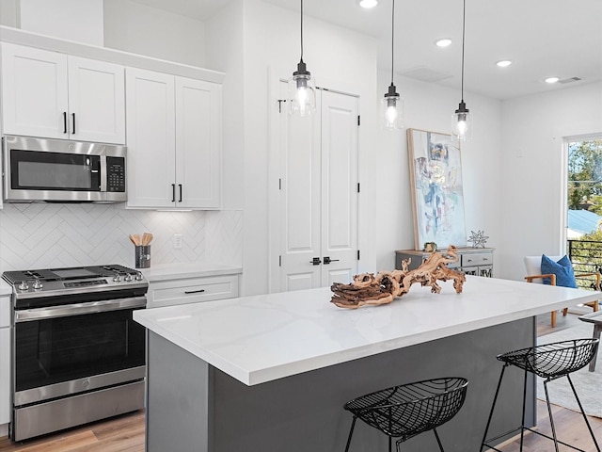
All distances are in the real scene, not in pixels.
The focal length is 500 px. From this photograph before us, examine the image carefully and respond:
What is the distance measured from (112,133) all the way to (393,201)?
338 centimetres

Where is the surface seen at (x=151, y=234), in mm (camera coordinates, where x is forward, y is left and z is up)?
(3975, 1195, -64)

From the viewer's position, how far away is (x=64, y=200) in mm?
3271

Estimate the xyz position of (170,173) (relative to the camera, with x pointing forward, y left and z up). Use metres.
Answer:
(3.76, 0.99, 0.40)

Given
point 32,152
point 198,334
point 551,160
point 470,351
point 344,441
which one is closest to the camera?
point 198,334

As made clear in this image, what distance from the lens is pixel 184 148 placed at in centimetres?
383

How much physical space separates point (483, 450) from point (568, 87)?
5.33 meters

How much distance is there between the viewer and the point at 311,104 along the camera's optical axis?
8.03 ft

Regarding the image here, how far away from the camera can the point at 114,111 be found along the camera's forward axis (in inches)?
136

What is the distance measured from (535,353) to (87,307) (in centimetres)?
254

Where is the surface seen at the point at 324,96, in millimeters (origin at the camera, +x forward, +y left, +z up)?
(4168, -194, 1087)

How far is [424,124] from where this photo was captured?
610 centimetres

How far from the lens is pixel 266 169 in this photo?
12.6 ft

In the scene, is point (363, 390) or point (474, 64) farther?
point (474, 64)

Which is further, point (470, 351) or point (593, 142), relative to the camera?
point (593, 142)

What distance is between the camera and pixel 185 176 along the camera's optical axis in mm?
3840

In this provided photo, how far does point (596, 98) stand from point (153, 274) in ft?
18.9

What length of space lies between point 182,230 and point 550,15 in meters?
3.56

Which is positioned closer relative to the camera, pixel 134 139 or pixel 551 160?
pixel 134 139

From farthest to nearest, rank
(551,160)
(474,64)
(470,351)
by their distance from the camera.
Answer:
(551,160), (474,64), (470,351)

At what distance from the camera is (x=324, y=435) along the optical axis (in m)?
2.05

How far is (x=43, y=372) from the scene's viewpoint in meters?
2.94

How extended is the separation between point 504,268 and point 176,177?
17.3ft
